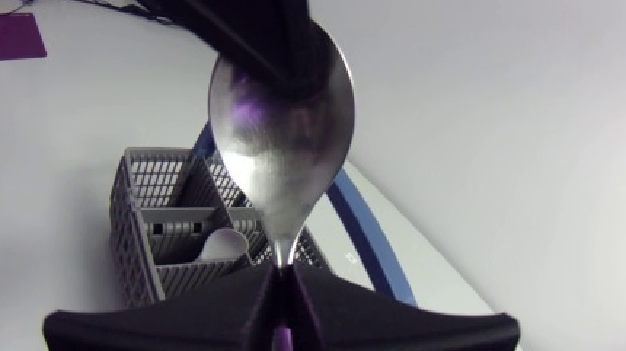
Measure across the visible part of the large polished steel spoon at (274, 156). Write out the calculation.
Actual size ≈ 4.0 cm
Edges: (229, 171), (351, 132)
Size in pixels = √((351 - 229)² + (171 - 132)²) = 128 px
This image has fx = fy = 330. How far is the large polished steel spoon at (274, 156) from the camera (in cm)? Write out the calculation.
Distance = focal length · actual size / size in pixels = 330 · 4.0 / 128 = 10.3 cm
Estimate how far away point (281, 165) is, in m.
0.104
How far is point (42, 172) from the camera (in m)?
0.313
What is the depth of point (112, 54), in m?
0.584
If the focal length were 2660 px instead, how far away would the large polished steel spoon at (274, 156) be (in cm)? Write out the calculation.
Distance = focal length · actual size / size in pixels = 2660 · 4.0 / 128 = 83.1 cm
